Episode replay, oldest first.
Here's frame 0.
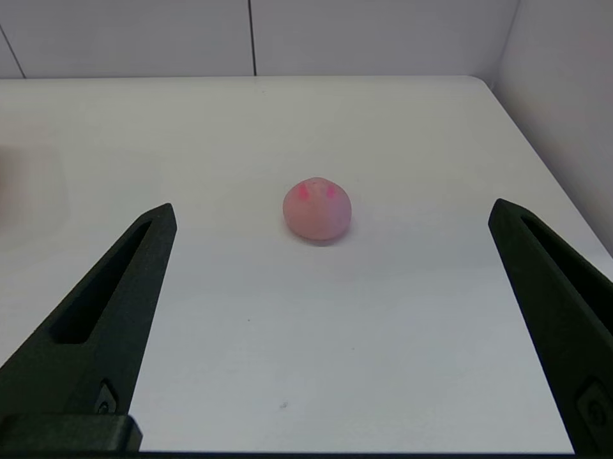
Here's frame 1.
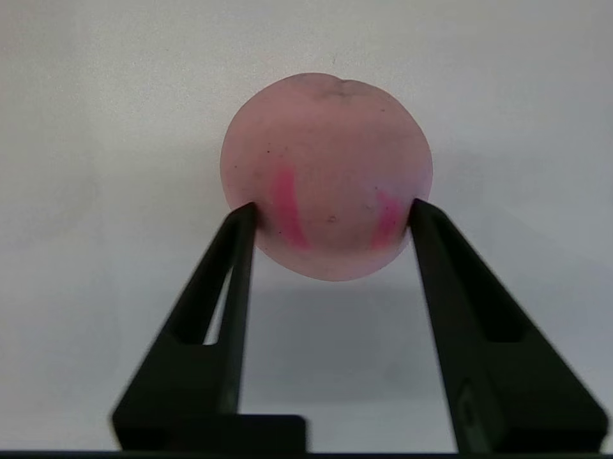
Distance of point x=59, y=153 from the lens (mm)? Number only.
169
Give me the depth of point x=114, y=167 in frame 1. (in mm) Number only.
171
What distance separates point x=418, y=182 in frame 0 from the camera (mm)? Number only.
482
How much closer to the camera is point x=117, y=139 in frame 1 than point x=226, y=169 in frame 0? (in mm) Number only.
338
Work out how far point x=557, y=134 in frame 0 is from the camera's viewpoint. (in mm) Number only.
529
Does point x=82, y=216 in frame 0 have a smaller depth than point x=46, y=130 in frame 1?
No
